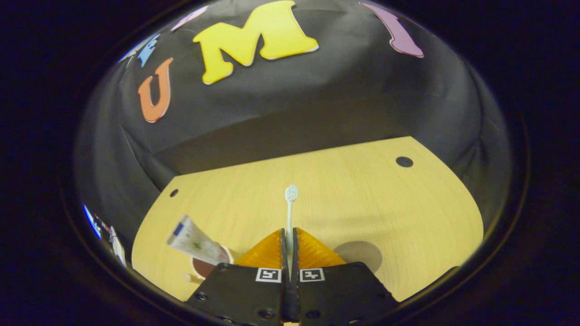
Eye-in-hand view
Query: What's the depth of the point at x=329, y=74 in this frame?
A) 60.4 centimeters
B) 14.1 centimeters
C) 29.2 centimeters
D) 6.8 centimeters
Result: C
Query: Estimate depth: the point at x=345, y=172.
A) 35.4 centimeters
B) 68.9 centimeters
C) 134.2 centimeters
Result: A
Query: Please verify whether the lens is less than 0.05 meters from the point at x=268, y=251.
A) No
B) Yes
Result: A
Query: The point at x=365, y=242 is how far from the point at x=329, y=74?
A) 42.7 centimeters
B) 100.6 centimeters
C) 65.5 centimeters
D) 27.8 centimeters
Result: A
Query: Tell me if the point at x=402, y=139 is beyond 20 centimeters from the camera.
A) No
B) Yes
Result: B
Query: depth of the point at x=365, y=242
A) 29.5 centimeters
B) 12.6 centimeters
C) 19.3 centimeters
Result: C
